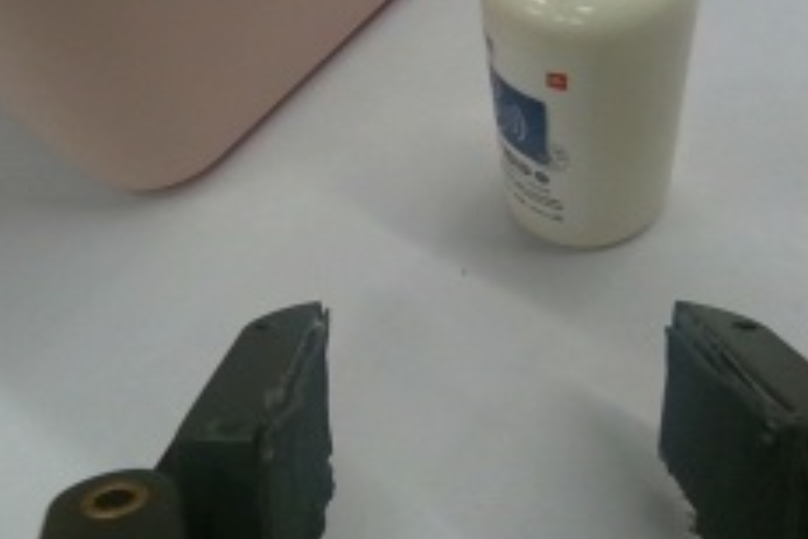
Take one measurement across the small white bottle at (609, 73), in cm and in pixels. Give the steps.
Actual span ≈ 2.8 cm
Edge pixels: (491, 73), (683, 73)
Span in pixels = 683 − 491 = 192 px
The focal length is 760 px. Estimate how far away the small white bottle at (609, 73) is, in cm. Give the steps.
Distance from the camera = focal length × actual span / span in pixels = 760 × 2.8 / 192 = 11.1 cm
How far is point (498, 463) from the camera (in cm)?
12.5
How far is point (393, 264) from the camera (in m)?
0.147
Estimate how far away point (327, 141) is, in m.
0.166
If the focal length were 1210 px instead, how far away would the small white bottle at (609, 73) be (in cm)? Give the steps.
Distance from the camera = focal length × actual span / span in pixels = 1210 × 2.8 / 192 = 17.6 cm
